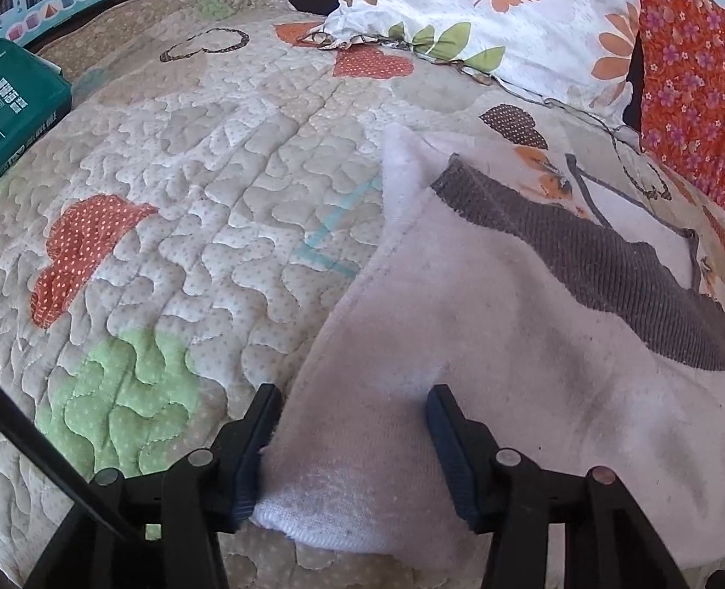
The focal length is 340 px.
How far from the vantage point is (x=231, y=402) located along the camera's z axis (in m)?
0.119

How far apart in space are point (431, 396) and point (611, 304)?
0.386 ft

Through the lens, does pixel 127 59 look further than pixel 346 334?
Yes

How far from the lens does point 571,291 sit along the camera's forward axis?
139 mm

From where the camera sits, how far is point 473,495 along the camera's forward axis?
65mm

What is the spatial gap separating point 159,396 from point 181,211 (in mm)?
103

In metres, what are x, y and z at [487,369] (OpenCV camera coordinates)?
(0.048, 0.028, 0.122)

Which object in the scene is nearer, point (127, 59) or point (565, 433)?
point (565, 433)

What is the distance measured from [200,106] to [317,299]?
8.02 inches

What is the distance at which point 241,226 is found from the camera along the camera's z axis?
0.169m

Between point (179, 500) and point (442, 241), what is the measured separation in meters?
0.132

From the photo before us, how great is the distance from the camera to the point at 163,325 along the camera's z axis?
0.130m

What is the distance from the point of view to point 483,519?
0.060 metres

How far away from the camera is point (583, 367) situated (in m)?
0.120

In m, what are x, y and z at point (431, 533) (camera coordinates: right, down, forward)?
(0.024, 0.081, 0.092)

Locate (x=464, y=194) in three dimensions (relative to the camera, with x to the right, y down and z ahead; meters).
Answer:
(0.050, -0.049, 0.157)

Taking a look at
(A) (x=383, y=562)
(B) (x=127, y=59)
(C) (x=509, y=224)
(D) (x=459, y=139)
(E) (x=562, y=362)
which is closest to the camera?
(A) (x=383, y=562)

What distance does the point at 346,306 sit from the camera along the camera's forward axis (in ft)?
0.399

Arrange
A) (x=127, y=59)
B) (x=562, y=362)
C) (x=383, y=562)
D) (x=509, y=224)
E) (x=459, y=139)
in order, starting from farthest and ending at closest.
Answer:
(x=127, y=59) > (x=459, y=139) > (x=509, y=224) > (x=562, y=362) > (x=383, y=562)

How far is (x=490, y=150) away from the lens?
236 millimetres

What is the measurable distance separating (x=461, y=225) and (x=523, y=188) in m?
0.113

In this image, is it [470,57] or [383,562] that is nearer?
[383,562]

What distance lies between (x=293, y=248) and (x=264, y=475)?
4.33 inches
